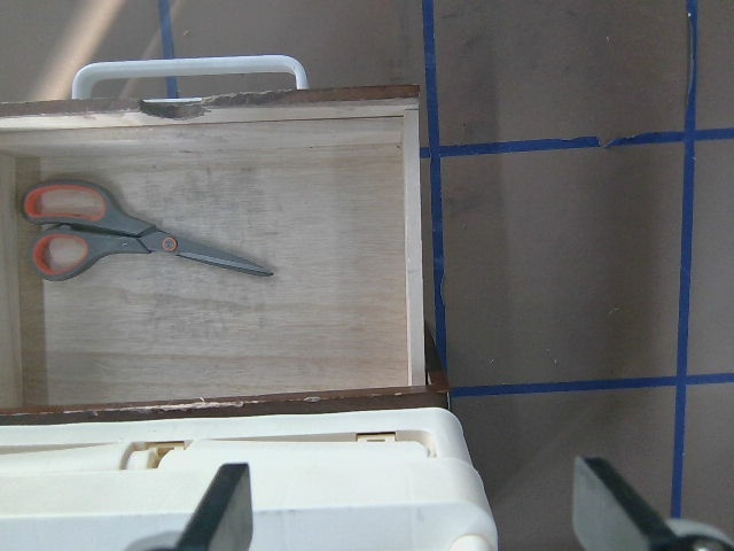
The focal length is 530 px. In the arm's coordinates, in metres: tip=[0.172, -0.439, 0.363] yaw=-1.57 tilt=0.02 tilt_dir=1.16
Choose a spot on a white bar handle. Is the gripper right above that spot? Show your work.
White bar handle: at (93, 74)
Spot straight below the gripper: (395, 325)
Offset right in the image ≈ -0.203 m
Offset up in the image ≈ 0.182 m
Image right, in the arm's axes = (cos(yaw), sin(yaw)) = (cos(-1.57), sin(-1.57)) = (0.001, -1.000)
Image up, in the arm's axes = (-sin(yaw), cos(yaw)) = (1.000, 0.001)
Move = offset right × image right + offset up × image up = -0.203 × (0.001, -1.000) + 0.182 × (1.000, 0.001) = (0.182, 0.203) m
Goal = tip + move = (0.172, -0.439) + (0.182, 0.203) = (0.354, -0.236) m
Length of the move = √(0.182² + 0.203²) = 0.273 m
Lined up (within 0.02 m)? 0.273 ≥ 0.02, so no
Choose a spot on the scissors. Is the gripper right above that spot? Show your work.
Scissors: at (93, 229)
Spot straight below the gripper: (395, 325)
Offset right in the image ≈ -0.224 m
Offset up in the image ≈ 0.077 m
Image right, in the arm's axes = (cos(yaw), sin(yaw)) = (cos(-1.57), sin(-1.57)) = (0.001, -1.000)
Image up, in the arm's axes = (-sin(yaw), cos(yaw)) = (1.000, 0.001)
Move = offset right × image right + offset up × image up = -0.224 × (0.001, -1.000) + 0.077 × (1.000, 0.001) = (0.077, 0.224) m
Goal = tip + move = (0.172, -0.439) + (0.077, 0.224) = (0.249, -0.215) m
Length of the move = √(0.077² + 0.224²) = 0.237 m
Lined up (within 0.02 m)? 0.237 ≥ 0.02, so no
